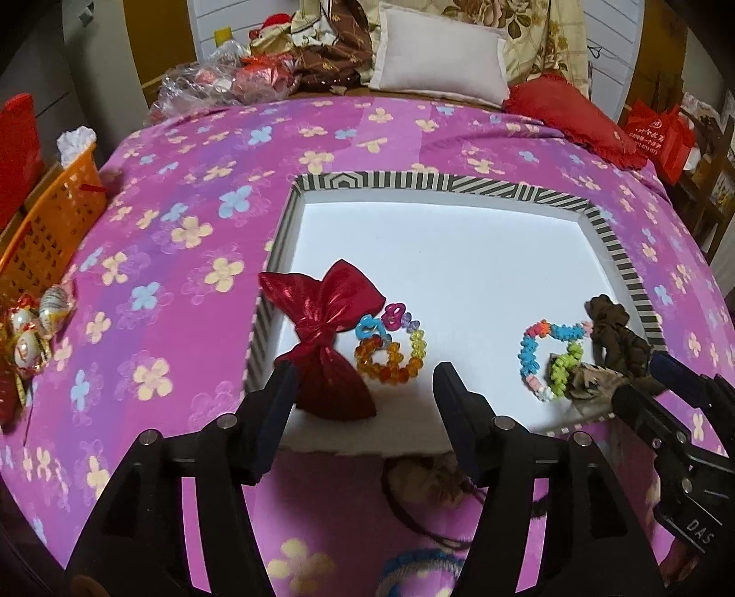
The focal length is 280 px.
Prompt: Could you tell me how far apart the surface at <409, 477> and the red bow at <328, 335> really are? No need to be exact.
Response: roughly 10 centimeters

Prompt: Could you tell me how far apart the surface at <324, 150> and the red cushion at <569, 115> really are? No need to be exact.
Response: roughly 62 centimeters

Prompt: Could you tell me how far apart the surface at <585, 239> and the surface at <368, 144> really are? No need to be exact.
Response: roughly 29 centimeters

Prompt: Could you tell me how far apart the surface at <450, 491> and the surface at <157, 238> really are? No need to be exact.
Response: roughly 34 centimeters

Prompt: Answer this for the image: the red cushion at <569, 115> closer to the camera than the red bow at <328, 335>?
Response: no

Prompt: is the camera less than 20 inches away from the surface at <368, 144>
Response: yes

